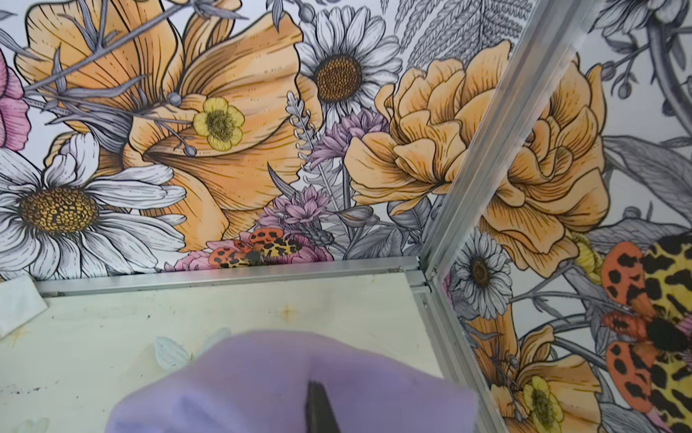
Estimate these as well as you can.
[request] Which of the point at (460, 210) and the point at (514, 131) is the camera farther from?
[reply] the point at (460, 210)
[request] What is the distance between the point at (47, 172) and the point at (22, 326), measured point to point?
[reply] approximately 22.3 centimetres
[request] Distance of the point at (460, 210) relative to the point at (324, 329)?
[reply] approximately 26.0 centimetres
